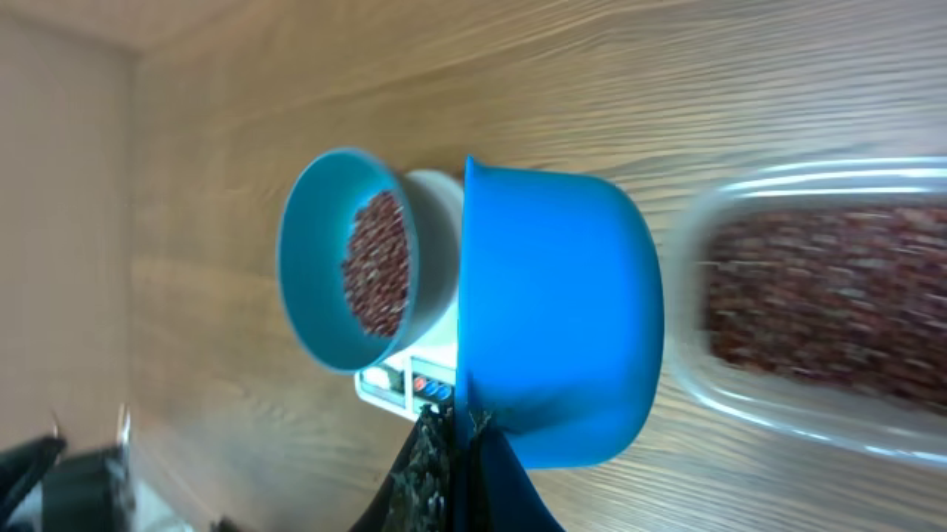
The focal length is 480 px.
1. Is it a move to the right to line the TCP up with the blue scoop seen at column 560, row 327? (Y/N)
Y
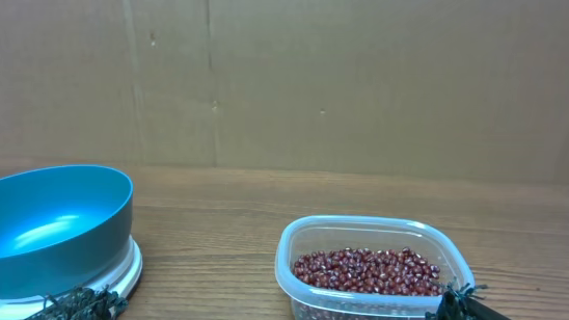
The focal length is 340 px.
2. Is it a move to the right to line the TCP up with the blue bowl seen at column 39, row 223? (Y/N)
N
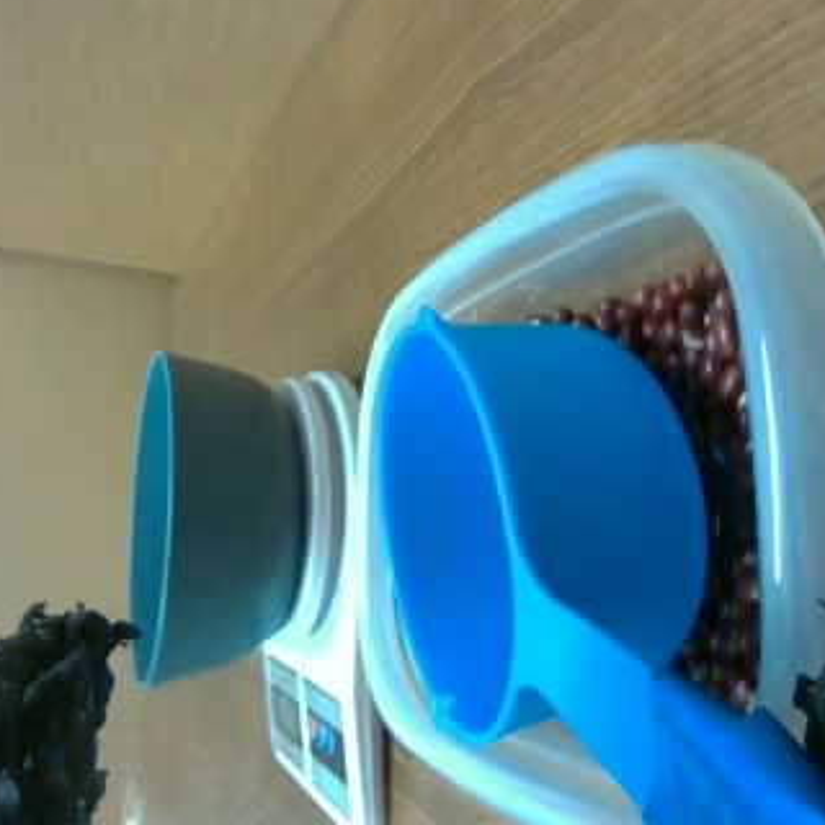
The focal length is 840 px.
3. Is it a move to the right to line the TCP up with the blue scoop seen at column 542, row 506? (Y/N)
Y
